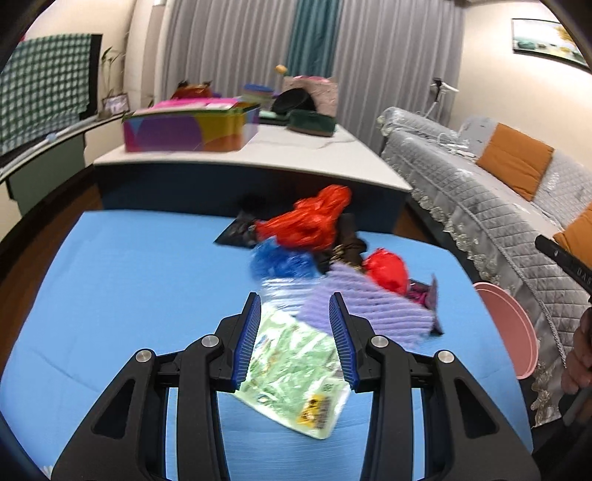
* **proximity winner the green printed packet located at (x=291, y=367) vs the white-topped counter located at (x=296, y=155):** The green printed packet
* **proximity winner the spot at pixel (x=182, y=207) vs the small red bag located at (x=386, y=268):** The small red bag located at (x=386, y=268)
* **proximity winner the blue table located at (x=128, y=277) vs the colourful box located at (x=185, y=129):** The blue table
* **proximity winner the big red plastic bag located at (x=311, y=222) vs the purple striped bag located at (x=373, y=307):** The purple striped bag
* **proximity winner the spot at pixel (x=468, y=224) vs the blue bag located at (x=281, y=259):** The blue bag located at (x=281, y=259)
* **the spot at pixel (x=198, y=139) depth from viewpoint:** 32.0 cm
